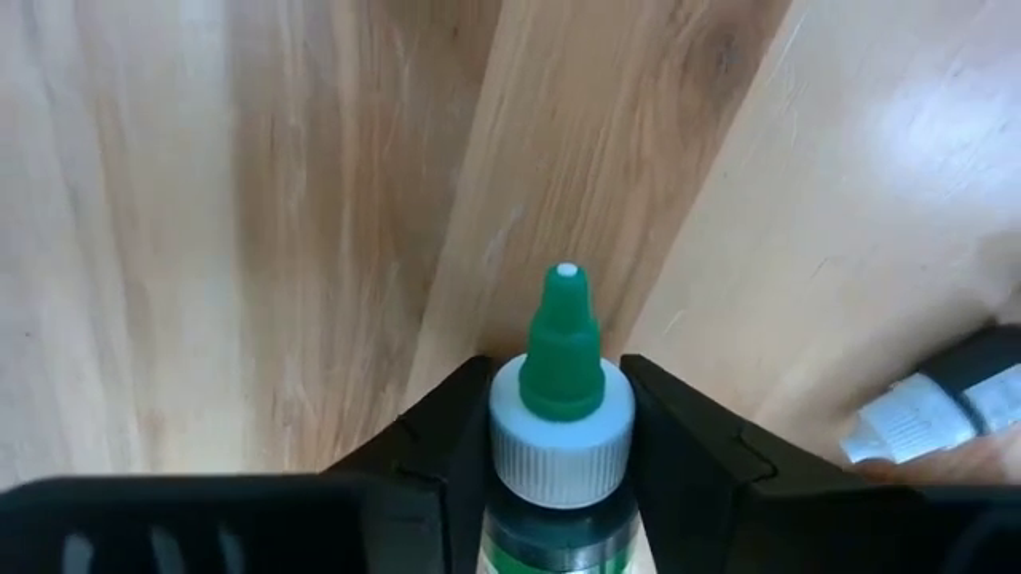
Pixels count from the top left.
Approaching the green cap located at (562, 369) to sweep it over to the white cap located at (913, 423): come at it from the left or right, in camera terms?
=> left
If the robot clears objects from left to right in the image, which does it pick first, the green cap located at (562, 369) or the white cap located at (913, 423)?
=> the green cap
